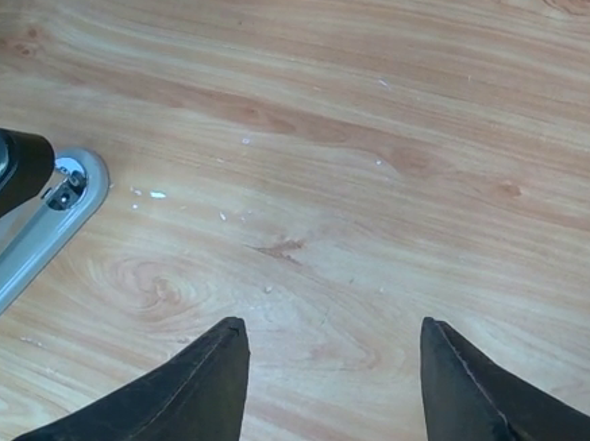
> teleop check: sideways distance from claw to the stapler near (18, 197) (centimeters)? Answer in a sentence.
Centering the tool tip on the stapler near (18, 197) calls for a sideways translation of 14.4 centimeters to the left.
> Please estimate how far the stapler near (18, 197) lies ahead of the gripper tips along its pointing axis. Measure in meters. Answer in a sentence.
In the gripper's forward direction, the gap from the tips to the stapler near (18, 197) measures 0.110 meters.
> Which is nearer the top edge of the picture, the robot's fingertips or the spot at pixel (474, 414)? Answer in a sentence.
The robot's fingertips are nearer the top of the picture than the spot at pixel (474, 414).
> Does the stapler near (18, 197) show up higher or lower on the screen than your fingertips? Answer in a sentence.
In the picture, the stapler near (18, 197) appears higher than the fingertips.
